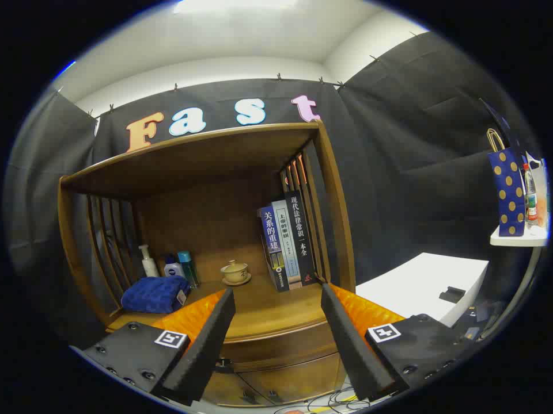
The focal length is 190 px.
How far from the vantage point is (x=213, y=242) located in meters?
0.63

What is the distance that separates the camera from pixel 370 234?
1.34 metres

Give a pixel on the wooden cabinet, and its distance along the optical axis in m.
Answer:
(224,172), 0.553 m

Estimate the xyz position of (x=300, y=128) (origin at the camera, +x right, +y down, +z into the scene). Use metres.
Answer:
(0.045, -0.172, 0.329)

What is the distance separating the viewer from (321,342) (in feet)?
0.99

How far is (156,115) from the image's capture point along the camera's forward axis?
117.4 cm

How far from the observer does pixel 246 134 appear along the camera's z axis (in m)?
0.32

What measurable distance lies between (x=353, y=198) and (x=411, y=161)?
566 millimetres

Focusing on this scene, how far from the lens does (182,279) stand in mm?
483

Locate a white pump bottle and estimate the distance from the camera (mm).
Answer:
[149,261], 519 mm

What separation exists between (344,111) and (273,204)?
1.78 metres

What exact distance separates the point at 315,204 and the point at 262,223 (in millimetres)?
140

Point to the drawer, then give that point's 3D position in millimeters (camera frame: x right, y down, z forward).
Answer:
(276, 348), at (1, 336, 285)

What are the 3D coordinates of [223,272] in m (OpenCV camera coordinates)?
(-0.167, 0.233, 0.540)

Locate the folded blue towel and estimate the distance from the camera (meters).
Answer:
[155, 293], 0.374 meters

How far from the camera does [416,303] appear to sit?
1.359 feet

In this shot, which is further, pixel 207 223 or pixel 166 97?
pixel 166 97

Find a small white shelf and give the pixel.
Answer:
(524,240)

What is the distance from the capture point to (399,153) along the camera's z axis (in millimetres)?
1171

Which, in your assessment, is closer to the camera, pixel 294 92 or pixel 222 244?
pixel 222 244

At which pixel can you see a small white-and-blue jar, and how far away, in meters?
(173, 268), 0.526 meters

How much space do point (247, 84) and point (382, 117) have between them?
4.261ft

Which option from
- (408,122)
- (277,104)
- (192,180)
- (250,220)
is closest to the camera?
(192,180)
